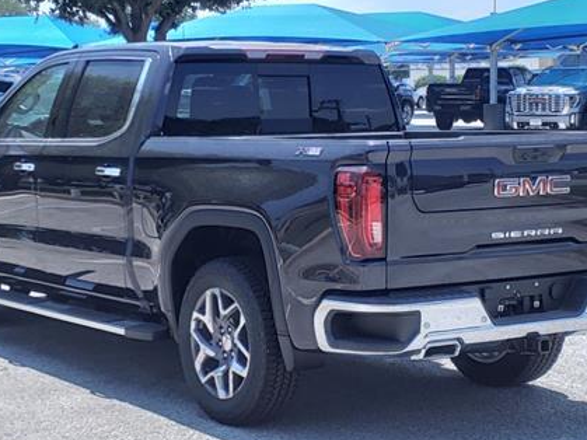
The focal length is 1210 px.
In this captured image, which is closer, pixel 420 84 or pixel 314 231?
pixel 314 231

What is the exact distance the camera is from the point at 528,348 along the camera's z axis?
5972 mm

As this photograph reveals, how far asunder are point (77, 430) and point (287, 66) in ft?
8.28

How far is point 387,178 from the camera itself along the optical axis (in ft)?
17.6

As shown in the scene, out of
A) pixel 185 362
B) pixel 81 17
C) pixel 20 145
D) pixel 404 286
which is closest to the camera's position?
pixel 404 286

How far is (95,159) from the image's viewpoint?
7.06 metres

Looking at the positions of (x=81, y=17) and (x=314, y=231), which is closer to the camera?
(x=314, y=231)

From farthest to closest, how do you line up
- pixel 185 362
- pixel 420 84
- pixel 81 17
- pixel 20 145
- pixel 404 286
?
pixel 420 84, pixel 81 17, pixel 20 145, pixel 185 362, pixel 404 286

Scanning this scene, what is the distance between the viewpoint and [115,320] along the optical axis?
22.9 feet

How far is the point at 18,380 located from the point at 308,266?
8.30 ft

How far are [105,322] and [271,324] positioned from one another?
1.39 m

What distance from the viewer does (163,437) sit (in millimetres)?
6039

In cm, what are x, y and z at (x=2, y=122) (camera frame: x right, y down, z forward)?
(-198, -66, 820)

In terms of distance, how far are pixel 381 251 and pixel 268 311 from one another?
781mm

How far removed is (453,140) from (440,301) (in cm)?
78

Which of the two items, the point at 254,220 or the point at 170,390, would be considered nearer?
the point at 254,220

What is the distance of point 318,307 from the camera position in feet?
18.1

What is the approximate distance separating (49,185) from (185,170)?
149 centimetres

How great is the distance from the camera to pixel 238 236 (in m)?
6.29

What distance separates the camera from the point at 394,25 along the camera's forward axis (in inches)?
1646

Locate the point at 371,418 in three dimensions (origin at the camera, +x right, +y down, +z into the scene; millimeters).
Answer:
(412, 1042, 6397)

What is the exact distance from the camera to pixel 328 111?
7503 mm

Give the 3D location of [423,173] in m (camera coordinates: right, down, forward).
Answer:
(0.59, -0.21, 5.48)
